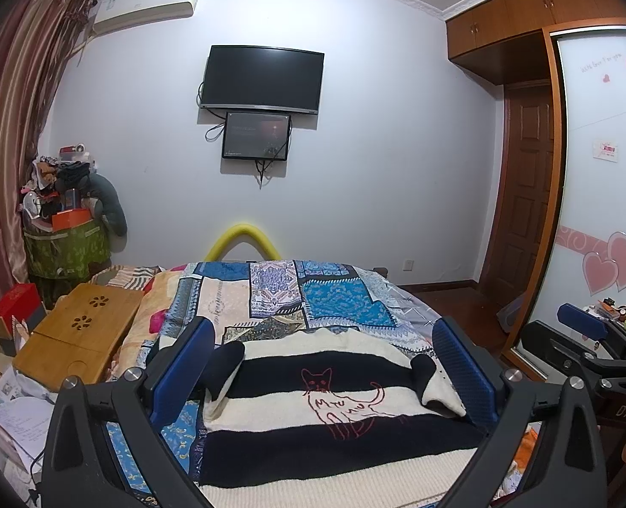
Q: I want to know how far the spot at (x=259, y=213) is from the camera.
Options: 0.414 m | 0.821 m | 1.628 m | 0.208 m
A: 1.628 m
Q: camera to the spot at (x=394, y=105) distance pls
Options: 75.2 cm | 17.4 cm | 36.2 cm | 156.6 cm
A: 156.6 cm
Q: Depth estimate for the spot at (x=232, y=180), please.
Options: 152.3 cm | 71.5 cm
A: 152.3 cm
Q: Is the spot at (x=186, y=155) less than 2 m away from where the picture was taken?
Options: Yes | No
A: Yes
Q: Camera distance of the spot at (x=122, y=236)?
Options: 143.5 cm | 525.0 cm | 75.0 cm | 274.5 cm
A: 143.5 cm
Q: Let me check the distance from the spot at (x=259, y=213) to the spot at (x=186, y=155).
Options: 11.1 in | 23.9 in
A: 23.9 in
